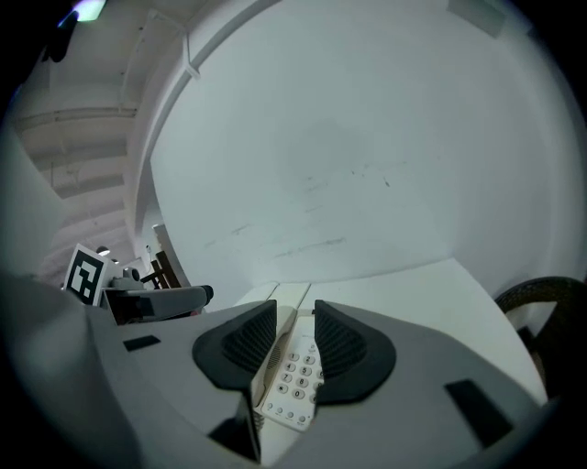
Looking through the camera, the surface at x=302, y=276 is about 52.6 cm away.
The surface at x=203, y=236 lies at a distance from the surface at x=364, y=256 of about 85.9 cm.
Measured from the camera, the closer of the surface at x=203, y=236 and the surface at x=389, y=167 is the surface at x=389, y=167.
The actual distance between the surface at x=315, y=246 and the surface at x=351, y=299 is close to 20.6 cm.
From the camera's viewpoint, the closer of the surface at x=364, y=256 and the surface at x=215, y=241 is the surface at x=364, y=256.
